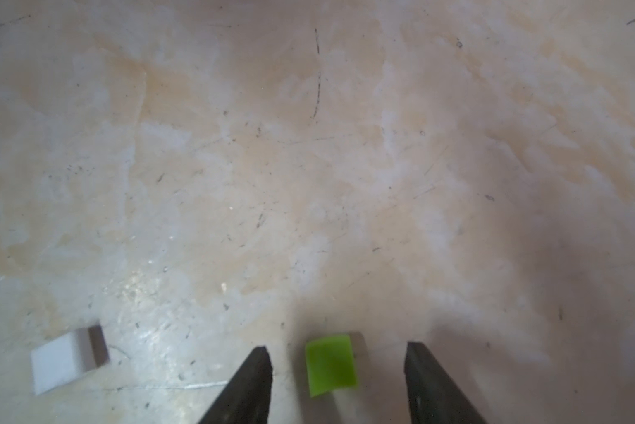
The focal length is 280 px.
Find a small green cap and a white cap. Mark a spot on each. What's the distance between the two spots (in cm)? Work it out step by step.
Small green cap: at (329, 364), depth ≈ 10.6 cm
White cap: at (65, 360), depth ≈ 10.5 cm
Offset across the image ≈ 10.0 cm
Depth offset = 10.6 − 10.5 = 0.1 cm
Distance = √(offset across the image² + depth offset²) = √(10.0² + 0.1²) = 10.0 cm
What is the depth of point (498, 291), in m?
0.120
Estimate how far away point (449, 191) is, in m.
0.129
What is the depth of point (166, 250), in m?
0.122
